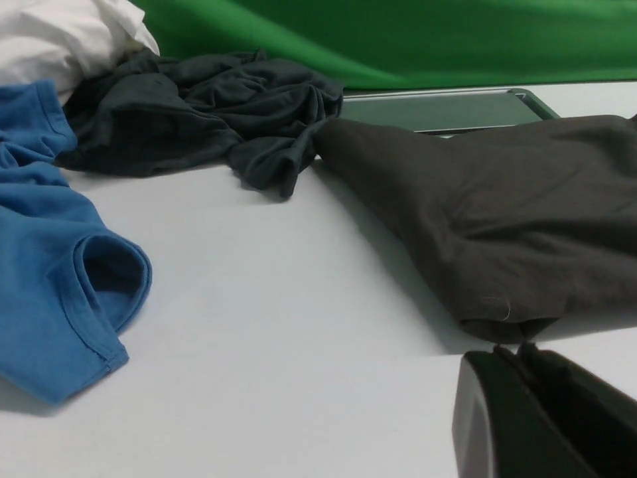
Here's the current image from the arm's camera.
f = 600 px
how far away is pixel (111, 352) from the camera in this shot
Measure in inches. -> 12.1 in
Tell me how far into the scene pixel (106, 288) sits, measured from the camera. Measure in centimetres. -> 35.7 cm
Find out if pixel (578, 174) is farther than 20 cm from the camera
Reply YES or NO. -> YES
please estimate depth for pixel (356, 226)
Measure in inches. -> 17.2 in
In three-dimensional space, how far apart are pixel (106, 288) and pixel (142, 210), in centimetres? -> 10.6 cm
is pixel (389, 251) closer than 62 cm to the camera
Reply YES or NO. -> YES
